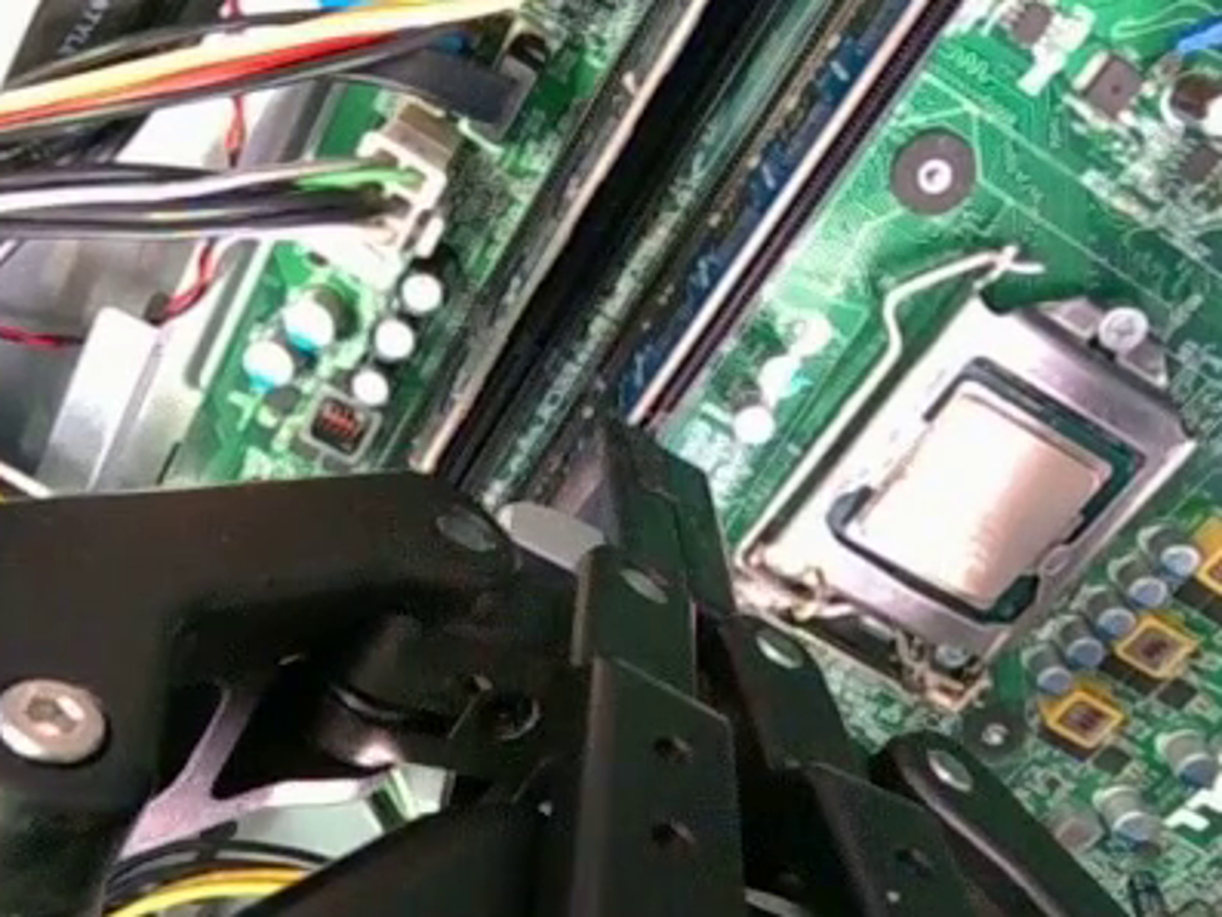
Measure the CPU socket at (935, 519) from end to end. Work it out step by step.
Actual size: about 6.5 cm
Endpoints: (829, 635), (1098, 344)
Size in pixels = sqrt((1098 - 829)^2 + (635 - 344)^2) = 396 px
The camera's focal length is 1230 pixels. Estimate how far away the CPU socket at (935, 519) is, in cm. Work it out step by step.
Distance from the camera = focal length * actual size / size in pixels = 1230 * 6.5 / 396 = 20.2 cm
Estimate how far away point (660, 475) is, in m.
0.160
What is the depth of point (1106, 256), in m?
0.182
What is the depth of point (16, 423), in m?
0.226
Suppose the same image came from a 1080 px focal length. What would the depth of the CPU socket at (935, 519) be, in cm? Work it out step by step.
Distance from the camera = focal length * actual size / size in pixels = 1080 * 6.5 / 396 = 17.7 cm
